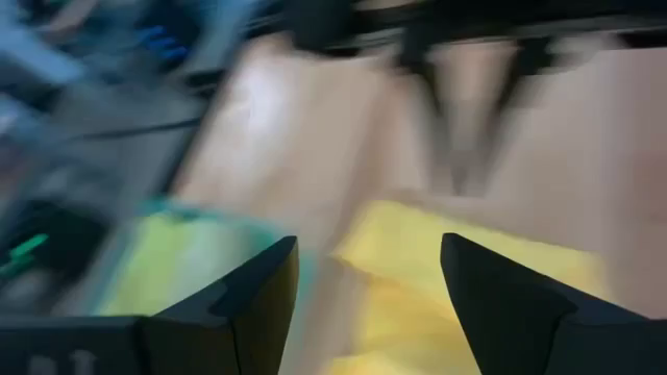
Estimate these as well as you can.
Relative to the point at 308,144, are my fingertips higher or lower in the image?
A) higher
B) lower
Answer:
B
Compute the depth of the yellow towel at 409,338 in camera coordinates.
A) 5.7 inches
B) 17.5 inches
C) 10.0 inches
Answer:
C
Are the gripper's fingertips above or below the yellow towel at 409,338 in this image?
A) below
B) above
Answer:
B
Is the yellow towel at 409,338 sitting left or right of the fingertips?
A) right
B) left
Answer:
A
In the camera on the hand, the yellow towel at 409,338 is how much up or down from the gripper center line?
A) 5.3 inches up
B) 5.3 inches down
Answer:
B
